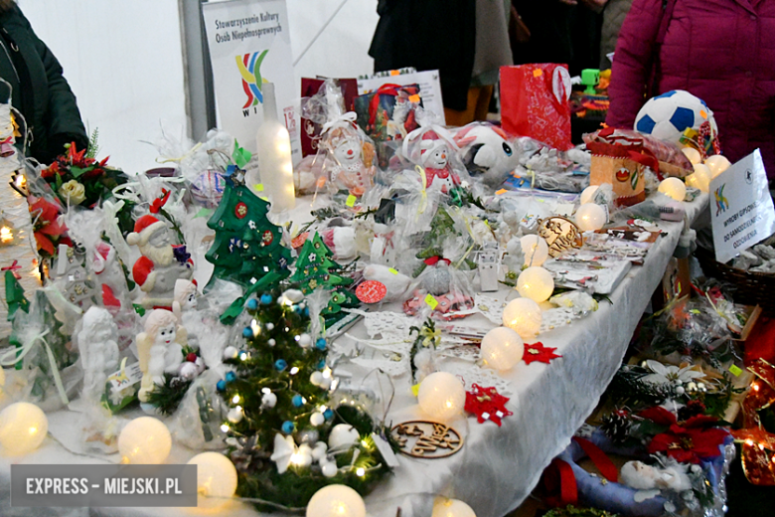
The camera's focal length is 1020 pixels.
Input: depth from camera for the white lace doily at [479, 377]
In meters, please.
Output: 1.54 m
Input: what is distance of the soccer ball at [673, 115] to the camera
In meters, please.
Output: 2.52 m
Input: Checking: how far is the angel figurine at [97, 351] from the white lace doily at [479, 377]? In meters, please.
Output: 0.56 m
Input: Distance, the cellophane wrapped gift at [338, 145] to the small figurine with red hat at [158, 261]? In meters, please.
Output: 0.70 m
Input: camera to the angel figurine at [97, 351] distance pls
In meters, please.
Output: 1.43 m
Input: Is distance camera to the red gift bag at [537, 102] smaller than 6 m? True or false?
Output: true
Input: How do the cellophane wrapped gift at [338, 145] and the small figurine with red hat at [158, 261] compare, which is closer to the camera?
Output: the small figurine with red hat
Input: Identify whichever of the point at [270, 147] and the point at [160, 48] lies farther from the camera.
Output: the point at [160, 48]
